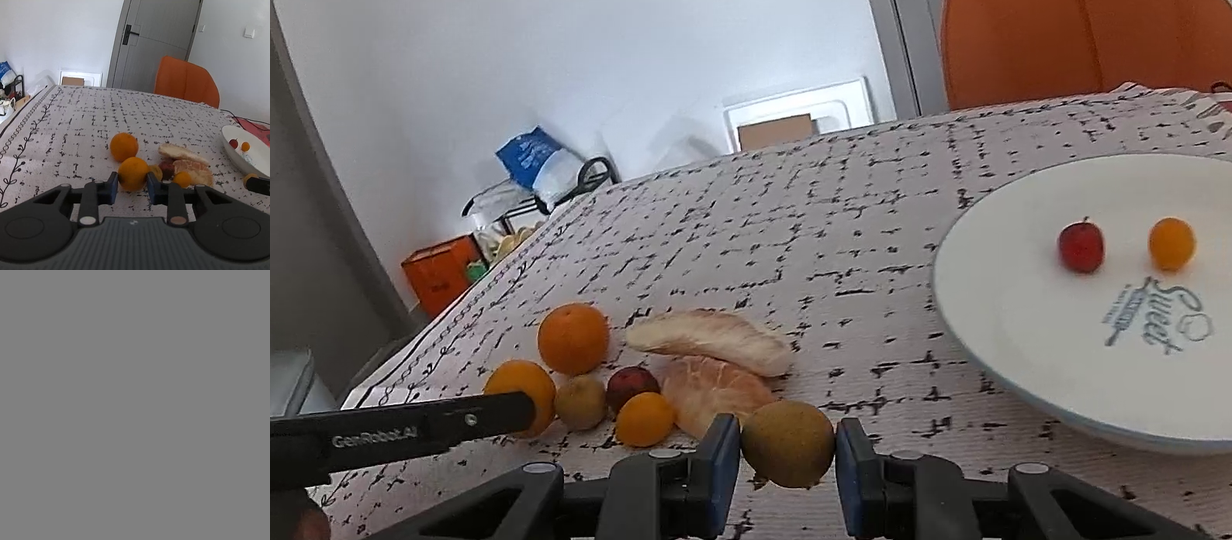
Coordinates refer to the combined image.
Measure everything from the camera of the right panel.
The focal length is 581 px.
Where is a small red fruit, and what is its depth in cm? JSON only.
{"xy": [1080, 244], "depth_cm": 24.8}
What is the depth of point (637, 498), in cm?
7.9
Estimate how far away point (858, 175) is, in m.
0.440
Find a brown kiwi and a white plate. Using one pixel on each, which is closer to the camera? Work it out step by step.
Brown kiwi: pixel (787, 442), depth ≈ 12.3 cm
White plate: pixel (1024, 322), depth ≈ 23.5 cm
Depths: 12.3 < 23.5
Closer: brown kiwi
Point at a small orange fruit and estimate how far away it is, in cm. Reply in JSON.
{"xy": [1171, 243], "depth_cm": 22.7}
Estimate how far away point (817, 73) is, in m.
1.692
